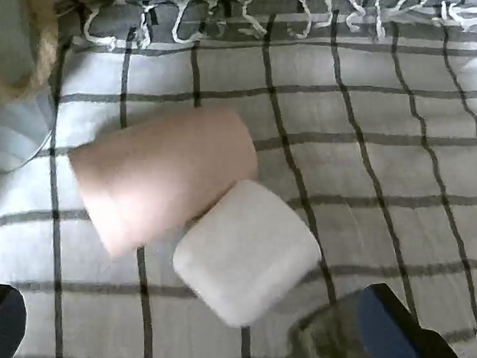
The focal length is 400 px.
To bring the white cylindrical cup at (246, 249) horizontally closer to the pale pink cylindrical cup at (166, 176), is moving it leftward in the image the wrong way?
A: no
B: yes

A

For a loop over y counting down from height-1 in top-left-origin pixel coordinates, which is reached first, the white cylindrical cup at (246, 249) or the pale pink cylindrical cup at (166, 176)?
A: the pale pink cylindrical cup
B: the white cylindrical cup

B

Assuming the lens faces south, is the white cylindrical cup at (246, 249) east or west of the pale pink cylindrical cup at (166, 176)?
A: west
B: east

A

